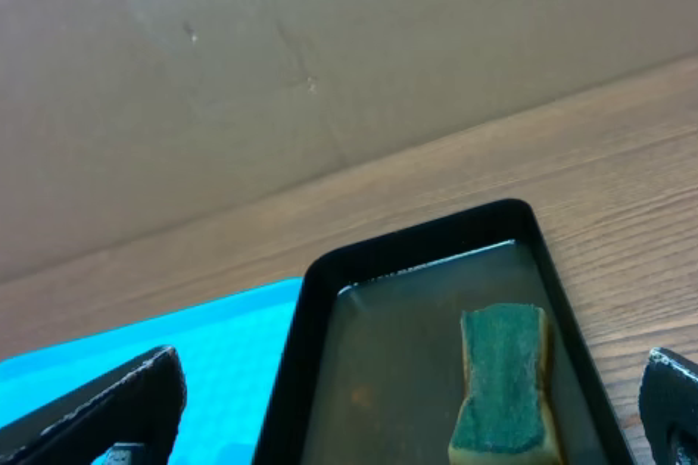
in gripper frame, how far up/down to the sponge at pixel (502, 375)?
down 12.2 cm
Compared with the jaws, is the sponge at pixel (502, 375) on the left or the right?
right
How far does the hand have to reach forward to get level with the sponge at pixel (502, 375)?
12.2 cm
